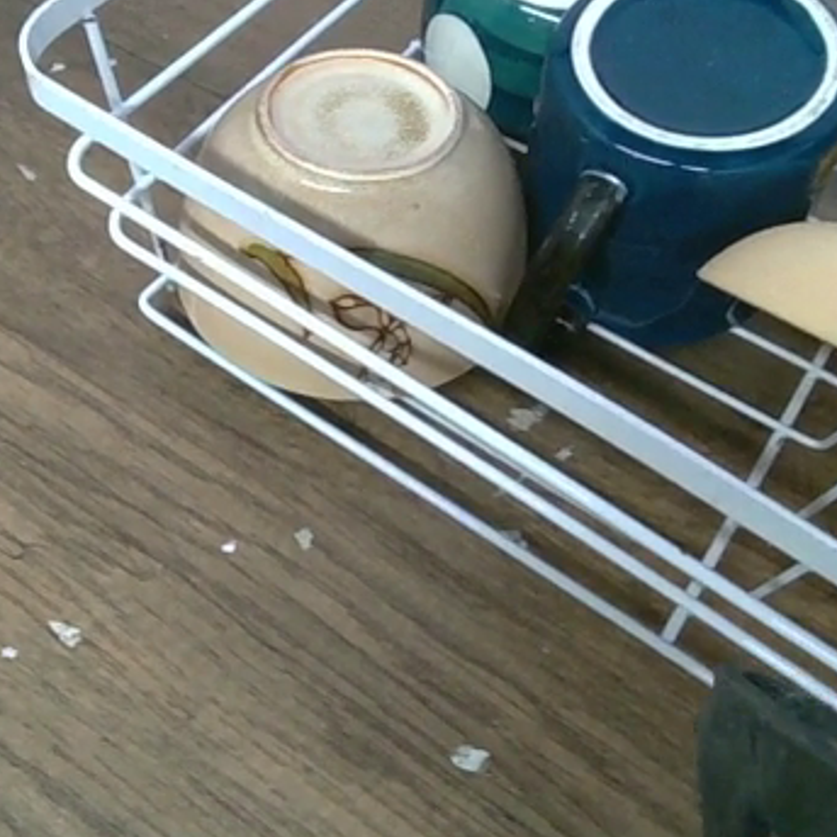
Prompt: To keep clear of the cup at x=704, y=79, should the operator jog the gripper to the left or right, as seen in the camera image?
Response: left

Prompt: Which sideways error, left or right from the camera's view, does the cup at x=704, y=79 have when the gripper is the reference?
Response: right

